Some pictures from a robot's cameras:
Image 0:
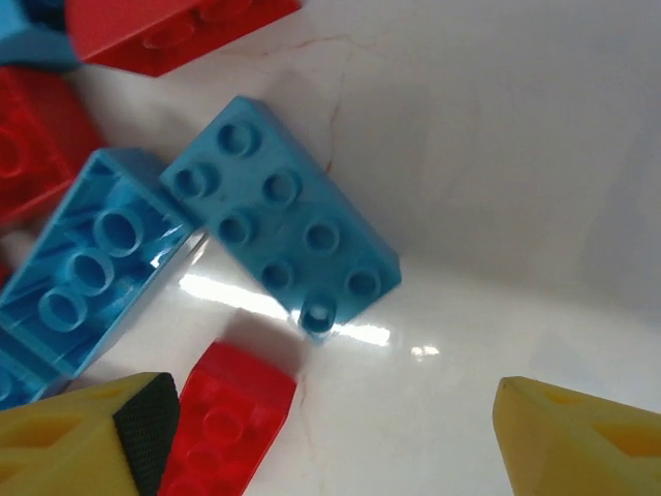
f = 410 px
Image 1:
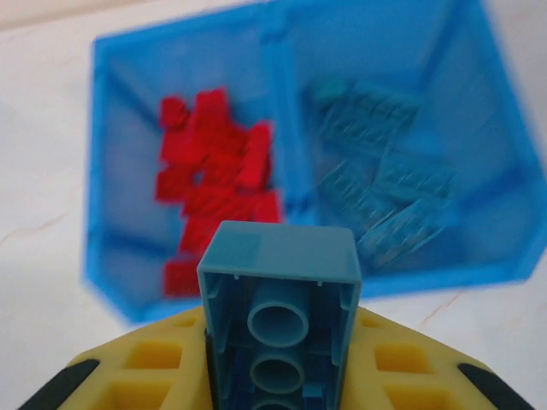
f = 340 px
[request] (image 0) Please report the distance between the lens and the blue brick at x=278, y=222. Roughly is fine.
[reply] About 106 mm from the camera.
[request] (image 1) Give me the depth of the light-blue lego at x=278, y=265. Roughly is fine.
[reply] About 66 mm.
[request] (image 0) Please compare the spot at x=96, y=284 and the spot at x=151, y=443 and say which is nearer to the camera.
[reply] Closer: the spot at x=151, y=443
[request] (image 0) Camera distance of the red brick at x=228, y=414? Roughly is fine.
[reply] The depth is 123 mm.
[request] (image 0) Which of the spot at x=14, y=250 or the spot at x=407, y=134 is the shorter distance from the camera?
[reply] The spot at x=407, y=134 is closer to the camera.
